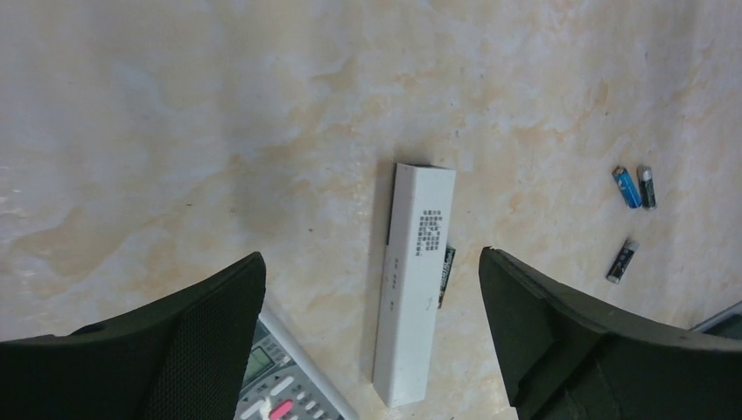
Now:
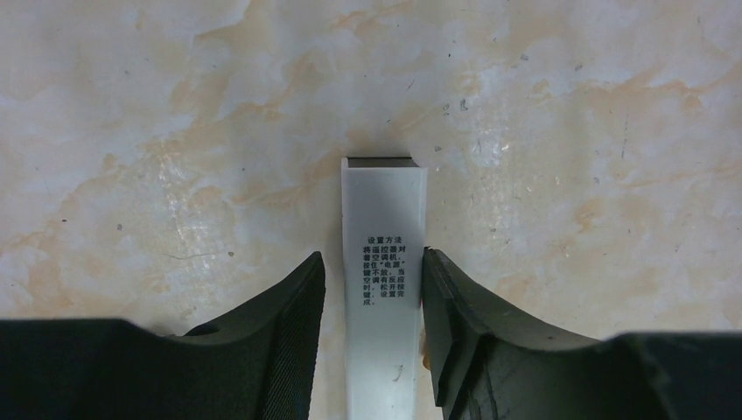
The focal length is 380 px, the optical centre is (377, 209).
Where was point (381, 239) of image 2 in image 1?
[430, 212]
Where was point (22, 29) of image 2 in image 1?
[190, 60]
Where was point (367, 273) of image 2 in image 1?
[420, 234]
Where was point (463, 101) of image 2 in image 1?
[457, 131]
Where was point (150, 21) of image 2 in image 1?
[281, 64]
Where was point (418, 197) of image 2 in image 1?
[448, 185]
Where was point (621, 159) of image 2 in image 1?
[531, 170]
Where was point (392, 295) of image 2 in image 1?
[431, 249]
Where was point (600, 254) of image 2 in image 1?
[521, 226]
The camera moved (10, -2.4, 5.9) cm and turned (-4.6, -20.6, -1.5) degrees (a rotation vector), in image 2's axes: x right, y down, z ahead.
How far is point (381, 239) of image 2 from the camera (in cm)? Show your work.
In image 1: (430, 212)
Lens distortion: small
With the camera's turn undone = (430, 212) rotated by (4.6, 20.6, 1.5) degrees = (584, 183)
Shift in x = 584 − 381 = 203 px
Pixels from centre = 584 − 377 = 207 px
Depth = (focal length × move right − pixels from centre × move ahead) ÷ shift = (380 × 10 − 207 × 5.9) ÷ 203 = (3800 − 1221.3) ÷ 203 = 2578.7 ÷ 203 = 12.7 cm
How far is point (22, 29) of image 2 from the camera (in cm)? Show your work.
In image 1: (190, 60)
Lens distortion: small
With the camera's turn undone = (190, 60) rotated by (4.6, 20.6, 1.5) degrees = (340, 37)
Shift in x = 340 − 22 = 318 px
Pixels from centre = 340 − 377 = -37 px
Depth = (focal length × move right − pixels from centre × move ahead) ÷ shift = (380 × 10 − (-37) × 5.9) ÷ 318 = (3800 − (-218.3)) ÷ 318 = 4018.3 ÷ 318 = 12.6 cm
